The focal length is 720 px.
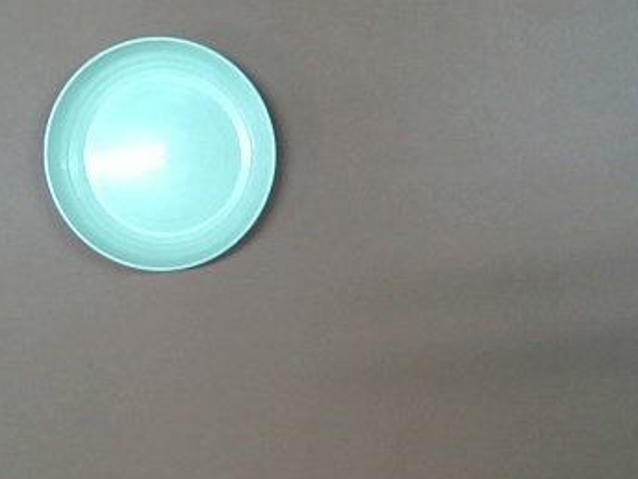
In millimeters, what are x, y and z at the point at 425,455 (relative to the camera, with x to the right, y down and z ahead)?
(98, 201, 670)

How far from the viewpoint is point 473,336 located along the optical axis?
0.67m

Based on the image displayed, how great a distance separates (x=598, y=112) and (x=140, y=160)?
412mm

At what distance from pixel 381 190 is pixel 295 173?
0.08m

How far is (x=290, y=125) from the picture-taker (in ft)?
2.11

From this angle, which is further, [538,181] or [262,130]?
[538,181]

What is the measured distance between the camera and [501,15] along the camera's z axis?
2.150 ft

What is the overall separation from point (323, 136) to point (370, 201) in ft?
0.23

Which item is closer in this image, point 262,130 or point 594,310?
point 262,130

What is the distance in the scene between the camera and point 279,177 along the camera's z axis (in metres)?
0.65

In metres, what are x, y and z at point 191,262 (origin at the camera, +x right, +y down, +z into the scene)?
(-0.111, 0.020, 0.619)

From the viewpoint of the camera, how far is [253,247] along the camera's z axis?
64.7cm

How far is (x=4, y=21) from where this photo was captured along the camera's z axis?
0.62 meters

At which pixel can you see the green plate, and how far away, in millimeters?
[162, 153], 632 millimeters

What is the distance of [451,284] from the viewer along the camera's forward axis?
0.66 m

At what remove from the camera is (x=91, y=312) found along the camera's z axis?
0.64 metres

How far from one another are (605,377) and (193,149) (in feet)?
1.42
